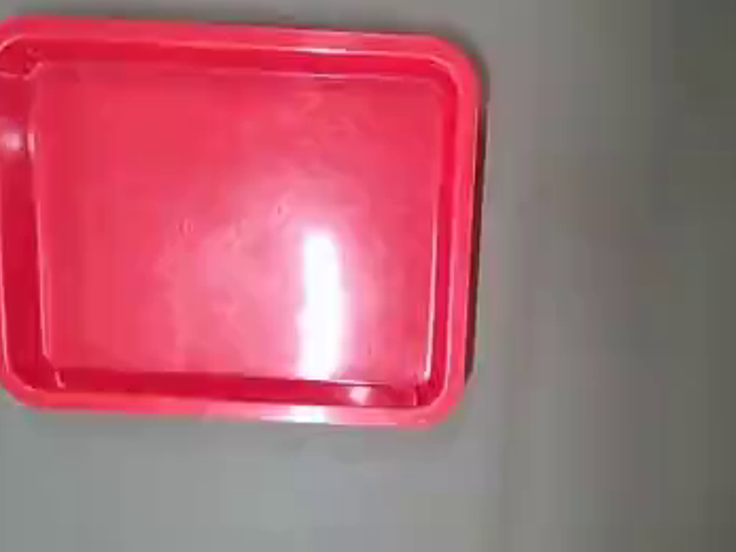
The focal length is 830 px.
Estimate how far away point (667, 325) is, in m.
0.597
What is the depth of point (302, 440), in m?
0.610
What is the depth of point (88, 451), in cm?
61.2
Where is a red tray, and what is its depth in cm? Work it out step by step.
Position in the image: (225, 209)
Edge pixels: (212, 412), (231, 26)
Size in pixels = sqrt((231 - 212)^2 + (412 - 26)^2) = 386 px
Physical size: about 25.9 cm
Distance from the camera = focal length * physical size / size in pixels = 830 * 25.9 / 386 = 55.7 cm
